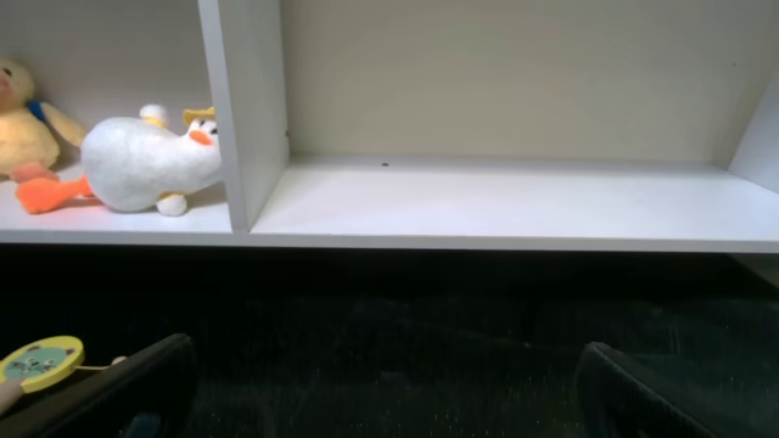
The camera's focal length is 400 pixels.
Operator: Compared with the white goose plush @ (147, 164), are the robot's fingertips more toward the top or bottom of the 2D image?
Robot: Bottom
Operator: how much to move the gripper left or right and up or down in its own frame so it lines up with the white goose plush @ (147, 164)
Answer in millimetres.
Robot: Left 198 millimetres, then down 37 millimetres
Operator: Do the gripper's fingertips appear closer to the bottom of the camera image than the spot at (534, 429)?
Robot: No
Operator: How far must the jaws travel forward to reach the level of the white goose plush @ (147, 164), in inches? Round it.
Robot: 9 inches
